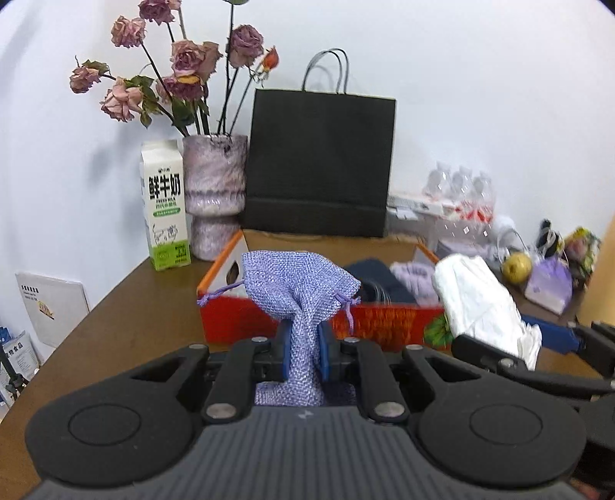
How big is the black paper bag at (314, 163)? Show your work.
Real size ≈ 25.1 cm
Opposite edges: (247, 157), (390, 171)
Size in the image = √((390 − 247)² + (171 − 157)²) = 144 px
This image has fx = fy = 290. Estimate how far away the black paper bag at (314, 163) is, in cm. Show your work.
Distance = focal length × real size ÷ size in the image = 290 × 25.1 ÷ 144 = 50.5 cm
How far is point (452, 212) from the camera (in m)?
0.47
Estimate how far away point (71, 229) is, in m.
0.63
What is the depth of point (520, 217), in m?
0.62
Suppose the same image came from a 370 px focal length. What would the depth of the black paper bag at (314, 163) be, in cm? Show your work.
Distance = focal length × real size ÷ size in the image = 370 × 25.1 ÷ 144 = 64.5 cm
